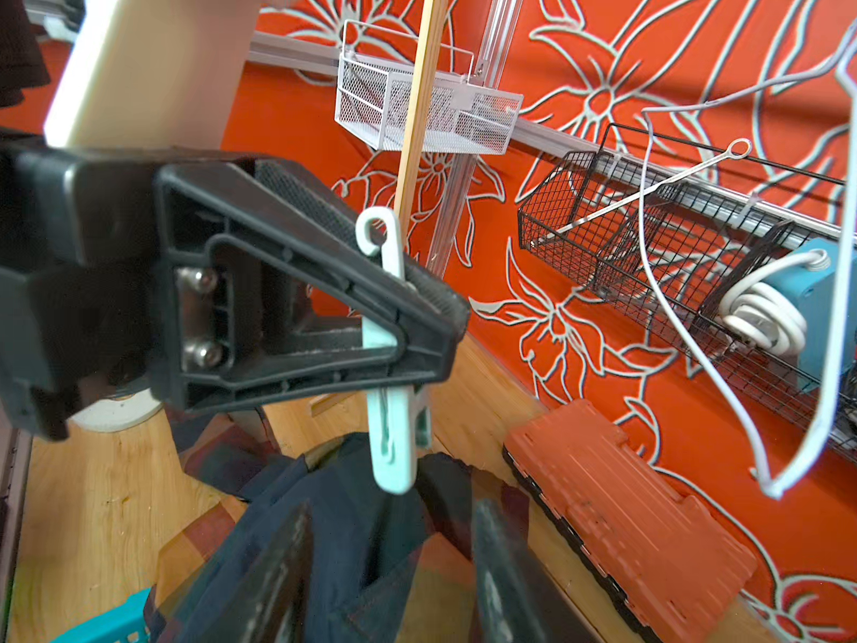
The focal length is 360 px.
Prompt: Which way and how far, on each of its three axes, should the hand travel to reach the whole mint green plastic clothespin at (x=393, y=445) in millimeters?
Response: Left by 2 mm; up by 10 mm; forward by 14 mm

